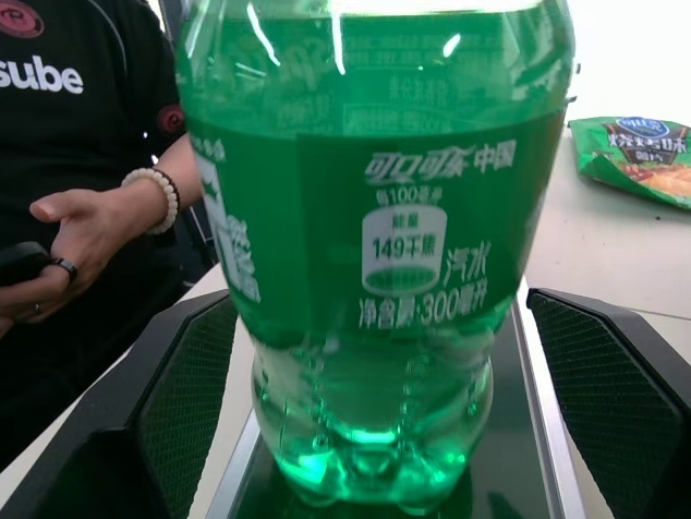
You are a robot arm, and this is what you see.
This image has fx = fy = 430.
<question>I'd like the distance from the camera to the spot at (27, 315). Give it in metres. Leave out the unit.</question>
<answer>0.372</answer>
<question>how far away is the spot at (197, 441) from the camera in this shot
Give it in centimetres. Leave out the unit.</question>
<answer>7.3</answer>
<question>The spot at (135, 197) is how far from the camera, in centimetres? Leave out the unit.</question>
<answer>44.7</answer>
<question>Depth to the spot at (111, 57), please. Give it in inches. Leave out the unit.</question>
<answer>21.2</answer>
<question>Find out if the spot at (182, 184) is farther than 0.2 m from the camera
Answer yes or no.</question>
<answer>yes</answer>
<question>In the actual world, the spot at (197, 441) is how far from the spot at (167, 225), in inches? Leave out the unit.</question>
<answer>18.2</answer>
